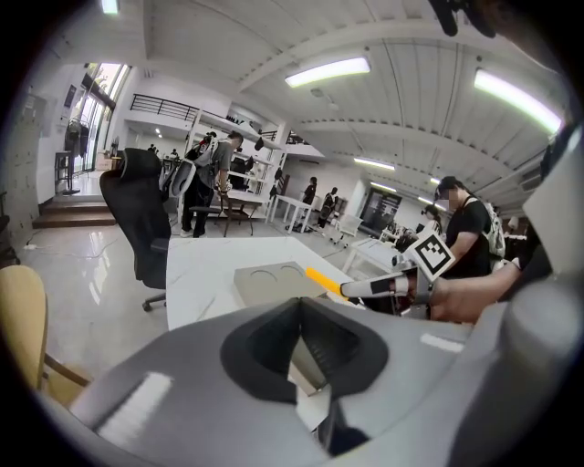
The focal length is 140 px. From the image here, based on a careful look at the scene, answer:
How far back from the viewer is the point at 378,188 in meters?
4.791

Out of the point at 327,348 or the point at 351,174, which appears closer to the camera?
the point at 327,348

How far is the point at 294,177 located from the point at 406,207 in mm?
4644

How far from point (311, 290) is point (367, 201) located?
559.6cm

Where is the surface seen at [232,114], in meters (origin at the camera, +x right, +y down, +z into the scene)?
(-3.313, -6.285, 5.662)

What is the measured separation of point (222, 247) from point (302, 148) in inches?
217.32

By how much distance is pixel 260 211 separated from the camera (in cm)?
357.8

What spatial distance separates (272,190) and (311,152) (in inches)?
111.52

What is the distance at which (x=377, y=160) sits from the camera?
10.203ft

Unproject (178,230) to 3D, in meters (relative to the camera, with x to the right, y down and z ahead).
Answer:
(-1.760, -0.020, 1.731)

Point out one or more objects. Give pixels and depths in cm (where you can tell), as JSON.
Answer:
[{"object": "box", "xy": [273, 283], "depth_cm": 38.4}, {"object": "screwdriver", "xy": [322, 277]}]

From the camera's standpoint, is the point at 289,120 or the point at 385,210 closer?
the point at 289,120

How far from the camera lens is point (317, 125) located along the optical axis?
9.861 feet

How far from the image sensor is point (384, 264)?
960 mm

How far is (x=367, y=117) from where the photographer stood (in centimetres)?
206.9

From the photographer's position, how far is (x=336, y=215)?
4.901 meters

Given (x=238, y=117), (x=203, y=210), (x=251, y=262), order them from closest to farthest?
(x=251, y=262) < (x=203, y=210) < (x=238, y=117)

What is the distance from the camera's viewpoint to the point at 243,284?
1.128 feet
